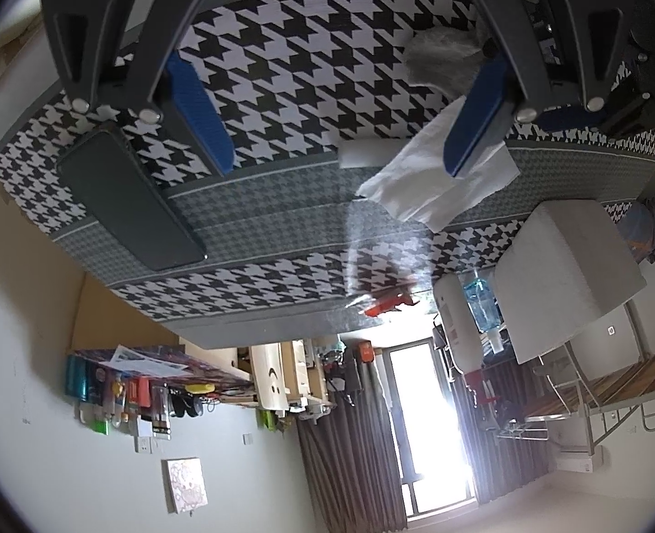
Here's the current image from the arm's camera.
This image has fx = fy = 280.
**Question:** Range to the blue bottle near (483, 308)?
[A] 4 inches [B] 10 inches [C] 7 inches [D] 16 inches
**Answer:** D

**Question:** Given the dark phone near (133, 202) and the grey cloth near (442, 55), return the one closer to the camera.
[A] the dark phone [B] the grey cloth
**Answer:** B

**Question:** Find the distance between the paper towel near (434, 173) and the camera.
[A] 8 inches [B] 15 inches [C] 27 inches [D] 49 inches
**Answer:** A

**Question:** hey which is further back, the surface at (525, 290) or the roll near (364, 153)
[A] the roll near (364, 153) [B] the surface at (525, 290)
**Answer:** B

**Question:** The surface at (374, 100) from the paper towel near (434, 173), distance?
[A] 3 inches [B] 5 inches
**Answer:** A

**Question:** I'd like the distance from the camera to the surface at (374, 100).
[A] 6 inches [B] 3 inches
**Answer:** A

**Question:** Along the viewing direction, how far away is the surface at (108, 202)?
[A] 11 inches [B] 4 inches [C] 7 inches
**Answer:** C

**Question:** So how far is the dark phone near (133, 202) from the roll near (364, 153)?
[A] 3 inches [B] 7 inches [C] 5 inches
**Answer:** B

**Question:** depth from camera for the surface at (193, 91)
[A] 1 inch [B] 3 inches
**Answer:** B

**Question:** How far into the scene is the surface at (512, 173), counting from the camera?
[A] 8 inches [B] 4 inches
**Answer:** A

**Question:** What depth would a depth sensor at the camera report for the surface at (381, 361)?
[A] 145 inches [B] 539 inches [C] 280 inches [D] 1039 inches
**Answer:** A

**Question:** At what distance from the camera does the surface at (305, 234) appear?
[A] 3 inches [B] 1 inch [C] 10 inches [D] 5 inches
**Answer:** C

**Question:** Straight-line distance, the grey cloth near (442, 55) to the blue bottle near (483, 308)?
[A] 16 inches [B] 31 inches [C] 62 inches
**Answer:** A

